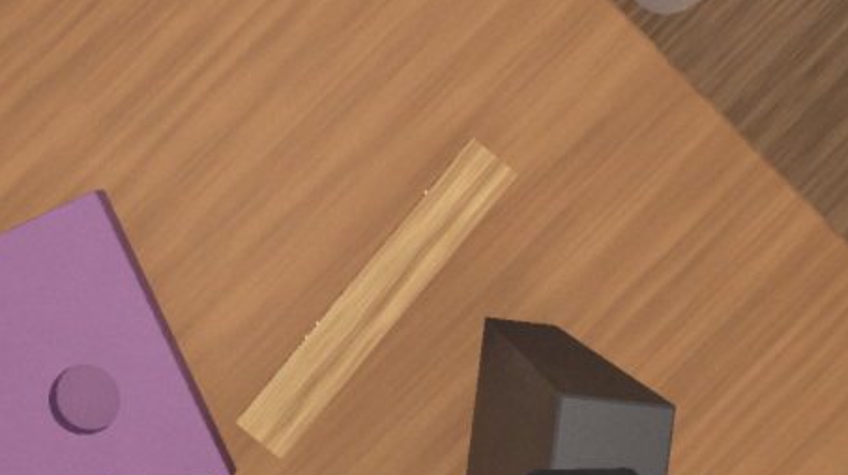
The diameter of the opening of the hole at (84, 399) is 0.026 m.
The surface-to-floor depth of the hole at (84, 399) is 0.010 m.
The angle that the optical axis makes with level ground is 87°.
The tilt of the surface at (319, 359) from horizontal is 0°.
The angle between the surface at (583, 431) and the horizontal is 0°.
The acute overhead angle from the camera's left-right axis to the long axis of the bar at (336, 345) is 50°.
